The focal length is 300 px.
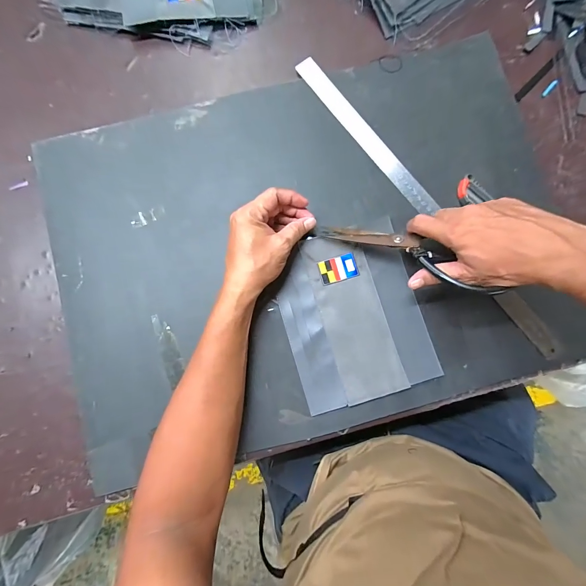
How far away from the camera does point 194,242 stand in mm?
406

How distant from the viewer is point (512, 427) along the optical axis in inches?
18.77

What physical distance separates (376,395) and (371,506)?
116mm

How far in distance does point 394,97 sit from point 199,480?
55.0cm

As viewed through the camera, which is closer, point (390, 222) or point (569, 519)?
point (390, 222)

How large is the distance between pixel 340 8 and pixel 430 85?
0.182 meters

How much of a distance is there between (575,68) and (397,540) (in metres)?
0.671

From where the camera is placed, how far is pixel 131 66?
1.424ft

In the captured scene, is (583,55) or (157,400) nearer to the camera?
(157,400)

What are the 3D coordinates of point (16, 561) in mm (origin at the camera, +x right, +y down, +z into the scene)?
(-640, 621, 685)

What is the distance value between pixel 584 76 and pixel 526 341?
1.325 ft

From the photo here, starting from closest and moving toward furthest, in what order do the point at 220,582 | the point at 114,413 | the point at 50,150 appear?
1. the point at 114,413
2. the point at 50,150
3. the point at 220,582

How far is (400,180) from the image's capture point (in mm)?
413

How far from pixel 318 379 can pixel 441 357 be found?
0.528 feet

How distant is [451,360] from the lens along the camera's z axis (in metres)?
0.383

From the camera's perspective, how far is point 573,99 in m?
0.433

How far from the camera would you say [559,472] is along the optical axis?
108.1cm

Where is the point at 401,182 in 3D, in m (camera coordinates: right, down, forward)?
(0.151, -0.154, 0.411)

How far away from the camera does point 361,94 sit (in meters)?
0.431

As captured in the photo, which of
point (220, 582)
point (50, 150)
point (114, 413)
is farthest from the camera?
point (220, 582)

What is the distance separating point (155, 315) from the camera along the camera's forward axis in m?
0.388

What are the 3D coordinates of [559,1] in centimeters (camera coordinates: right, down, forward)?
(39.9, -43.5, 44.2)

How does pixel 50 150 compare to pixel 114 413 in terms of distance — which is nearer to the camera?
pixel 114 413
